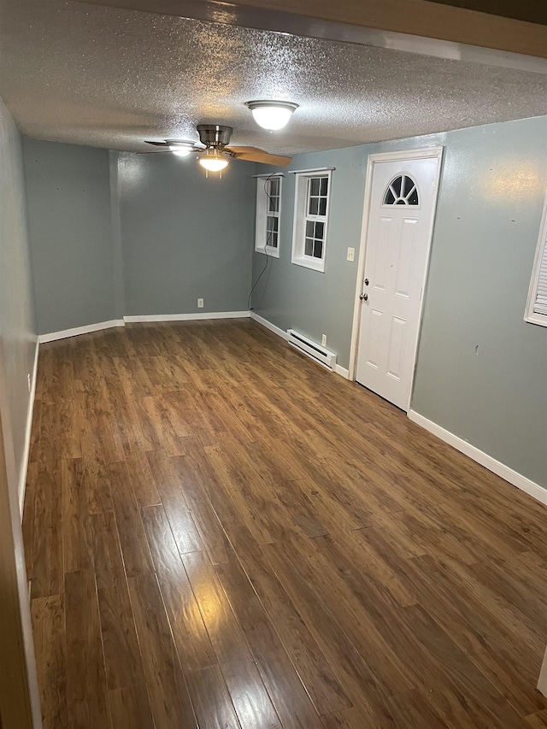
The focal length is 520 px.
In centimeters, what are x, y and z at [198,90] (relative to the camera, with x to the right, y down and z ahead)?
(-38, -138, 261)

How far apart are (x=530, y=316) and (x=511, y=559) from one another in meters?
1.40

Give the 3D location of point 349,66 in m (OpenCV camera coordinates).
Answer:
(0.30, -1.18, 2.04)

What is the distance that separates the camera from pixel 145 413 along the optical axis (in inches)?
167

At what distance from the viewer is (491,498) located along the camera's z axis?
10.4 feet

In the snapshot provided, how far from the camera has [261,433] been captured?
396cm

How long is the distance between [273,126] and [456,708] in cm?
285

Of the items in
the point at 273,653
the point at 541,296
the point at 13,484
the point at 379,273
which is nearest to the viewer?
the point at 13,484

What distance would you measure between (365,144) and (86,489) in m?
3.70

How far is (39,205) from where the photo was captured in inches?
216

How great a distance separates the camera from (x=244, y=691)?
72.3 inches

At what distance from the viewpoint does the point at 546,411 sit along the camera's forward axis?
304cm

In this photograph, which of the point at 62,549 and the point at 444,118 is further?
the point at 444,118

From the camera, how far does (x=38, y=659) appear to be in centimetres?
192

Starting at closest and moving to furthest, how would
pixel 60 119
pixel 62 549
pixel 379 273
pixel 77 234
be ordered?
pixel 62 549 < pixel 60 119 < pixel 379 273 < pixel 77 234

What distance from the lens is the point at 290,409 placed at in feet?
14.6

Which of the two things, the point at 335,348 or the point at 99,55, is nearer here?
the point at 99,55

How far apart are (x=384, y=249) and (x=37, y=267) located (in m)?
3.67

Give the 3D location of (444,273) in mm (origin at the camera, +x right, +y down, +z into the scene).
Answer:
(1259, -669, 3822)

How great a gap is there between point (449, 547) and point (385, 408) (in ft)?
6.30

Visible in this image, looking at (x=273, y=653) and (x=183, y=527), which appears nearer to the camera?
(x=273, y=653)

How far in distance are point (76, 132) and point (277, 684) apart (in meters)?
4.49

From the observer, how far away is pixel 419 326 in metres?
4.13
